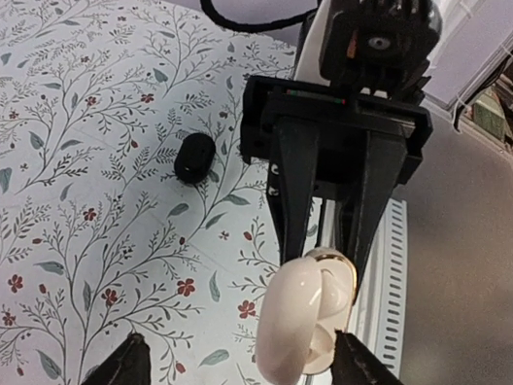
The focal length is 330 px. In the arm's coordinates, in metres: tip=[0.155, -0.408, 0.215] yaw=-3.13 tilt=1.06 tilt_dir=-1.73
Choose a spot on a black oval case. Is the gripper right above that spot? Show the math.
Black oval case: at (193, 157)
Going straight down, the gripper lands at: (176, 365)
Gap right in the image ≈ -0.001 m
Gap up in the image ≈ 0.212 m
Image right, in the arm's axes = (cos(yaw), sin(yaw)) = (cos(-3.13), sin(-3.13)) = (-1.000, -0.012)
Image up, in the arm's axes = (-sin(yaw), cos(yaw)) = (0.012, -1.000)
Move = gap right · image right + gap up · image up = -0.001 · (-1.000, -0.012) + 0.212 · (0.012, -1.000) = (0.004, -0.212) m
Goal = tip + move = (0.155, -0.408) + (0.004, -0.212) = (0.159, -0.620) m
Distance to move = √(0.004² + (-0.212)²) = 0.212 m
Lined up (within 0.02 m)? 0.212 ≥ 0.02, so no
